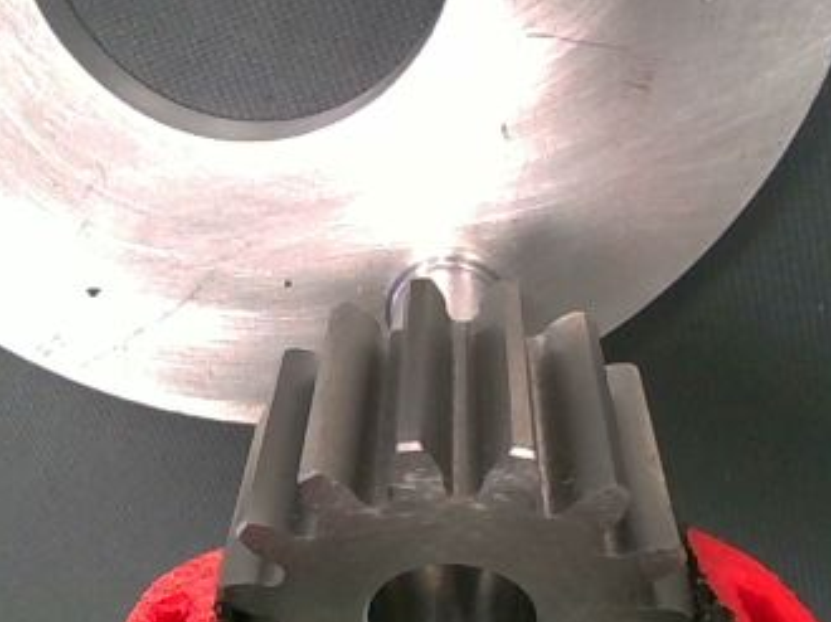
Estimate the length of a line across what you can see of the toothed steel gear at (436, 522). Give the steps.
True size ≈ 3.8 cm
Edges: (225, 577), (659, 465)
Apparent size = √((659 − 225)² + (577 − 465)²) = 448 px
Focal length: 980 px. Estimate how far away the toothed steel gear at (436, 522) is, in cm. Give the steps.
Depth = focal length × true size / apparent size = 980 × 3.8 / 448 = 8.3 cm
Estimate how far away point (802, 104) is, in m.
0.11
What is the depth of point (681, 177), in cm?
11.9
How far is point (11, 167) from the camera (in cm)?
12.9
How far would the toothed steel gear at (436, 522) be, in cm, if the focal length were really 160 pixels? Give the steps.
Depth = focal length × true size / apparent size = 160 × 3.8 / 448 = 1.4 cm
